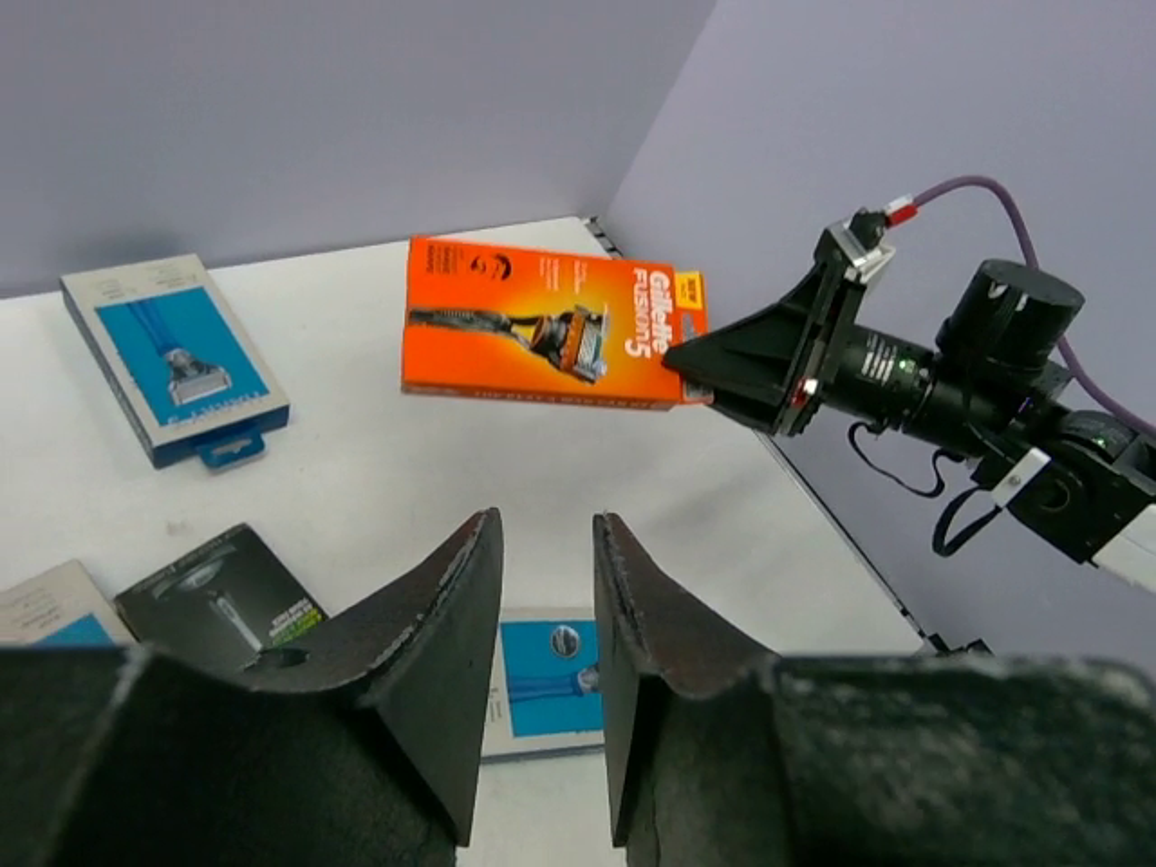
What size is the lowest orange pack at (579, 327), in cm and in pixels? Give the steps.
Real size ≈ 18.4 cm
Endpoints: (407, 314), (692, 336)
Apparent size = √((692 - 407)² + (336 - 314)²) = 286 px
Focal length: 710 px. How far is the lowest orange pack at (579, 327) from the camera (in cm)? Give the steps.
Depth = focal length · real size / apparent size = 710 · 18.4 / 286 = 45.7 cm
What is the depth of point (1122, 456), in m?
0.38
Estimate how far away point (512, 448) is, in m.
0.72
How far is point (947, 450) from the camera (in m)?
0.45
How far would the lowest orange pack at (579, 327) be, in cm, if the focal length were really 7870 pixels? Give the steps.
Depth = focal length · real size / apparent size = 7870 · 18.4 / 286 = 506.3 cm
